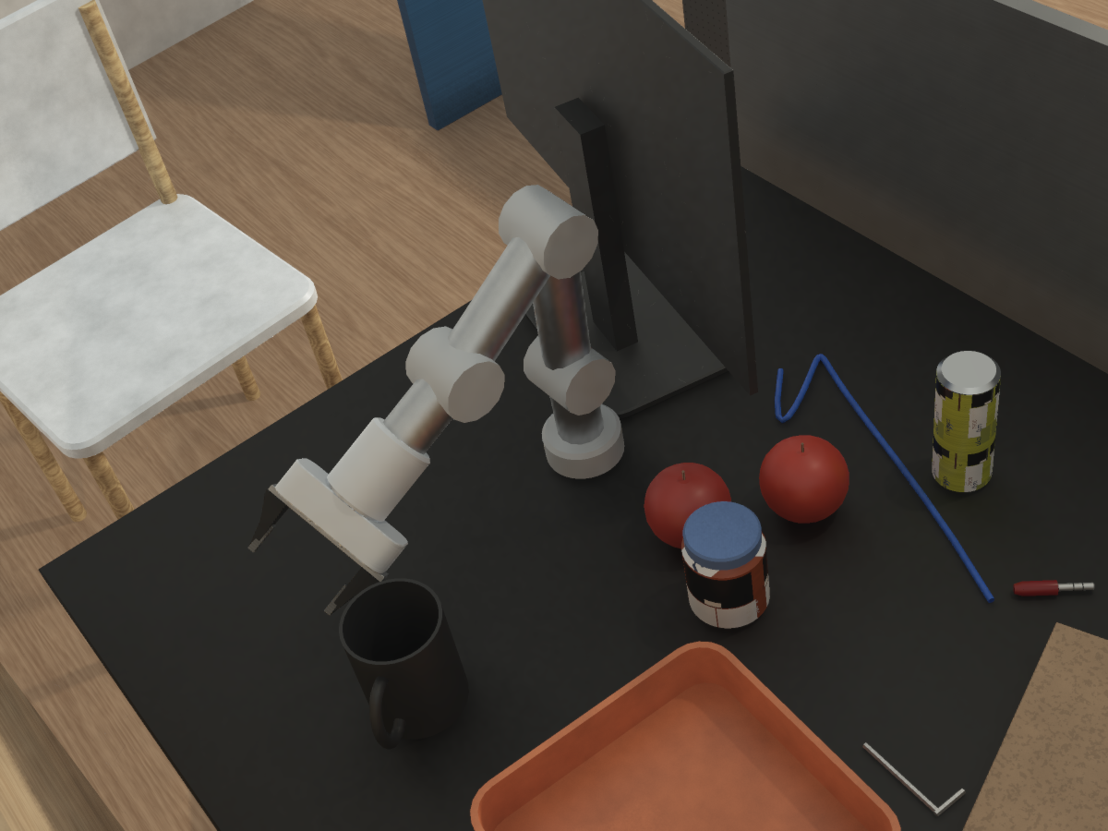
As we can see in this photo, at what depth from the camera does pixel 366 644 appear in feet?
4.01

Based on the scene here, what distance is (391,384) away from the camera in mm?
1528

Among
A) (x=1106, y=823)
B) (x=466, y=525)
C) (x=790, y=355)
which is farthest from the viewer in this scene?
(x=790, y=355)

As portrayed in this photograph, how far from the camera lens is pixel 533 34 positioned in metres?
1.40

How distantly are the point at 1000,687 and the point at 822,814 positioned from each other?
18.6 centimetres

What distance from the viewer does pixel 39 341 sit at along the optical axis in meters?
2.17

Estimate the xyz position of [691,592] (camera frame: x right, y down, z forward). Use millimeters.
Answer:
(117, 151, 1236)

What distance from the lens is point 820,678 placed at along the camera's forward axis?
3.930 feet

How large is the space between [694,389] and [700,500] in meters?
0.21

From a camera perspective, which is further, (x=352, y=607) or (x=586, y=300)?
(x=586, y=300)

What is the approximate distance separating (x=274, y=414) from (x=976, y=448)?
165.1cm

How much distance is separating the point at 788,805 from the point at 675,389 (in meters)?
0.47

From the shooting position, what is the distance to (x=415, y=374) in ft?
4.03

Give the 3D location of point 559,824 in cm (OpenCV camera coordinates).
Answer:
(0.4, 32.2, 113.8)

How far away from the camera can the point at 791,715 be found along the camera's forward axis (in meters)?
1.12

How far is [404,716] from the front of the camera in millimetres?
1192

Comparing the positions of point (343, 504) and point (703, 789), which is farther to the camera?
point (343, 504)

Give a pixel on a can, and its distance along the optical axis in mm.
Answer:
(965, 420), 1239 mm
